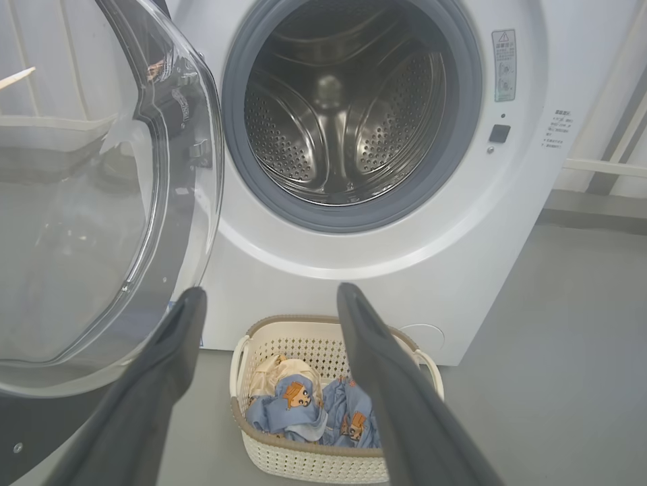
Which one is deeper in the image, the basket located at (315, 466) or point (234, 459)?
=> The more distant is point (234, 459).
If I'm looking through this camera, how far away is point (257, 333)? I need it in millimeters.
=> The camera is 543 mm from point (257, 333).
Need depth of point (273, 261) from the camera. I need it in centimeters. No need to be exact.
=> Roughly 53 cm.
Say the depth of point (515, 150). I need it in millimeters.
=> It's 463 mm away.
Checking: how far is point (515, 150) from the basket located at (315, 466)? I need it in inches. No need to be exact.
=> 19 in or so.
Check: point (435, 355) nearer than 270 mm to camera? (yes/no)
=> no
